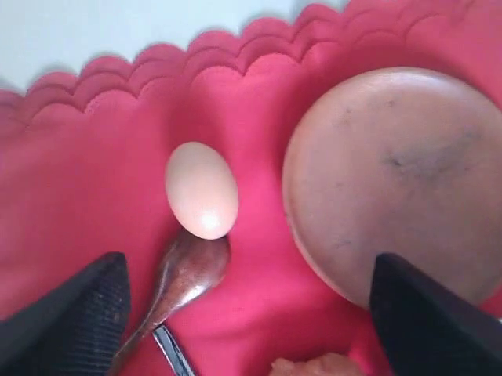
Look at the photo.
lens-to-round matte brown plate near (x=400, y=180) distance = 24cm
closest to end effector among the red cloth near (x=95, y=180) and the smooth egg near (x=201, y=190) = the smooth egg
the round matte brown plate near (x=400, y=180) left or right of hand = right
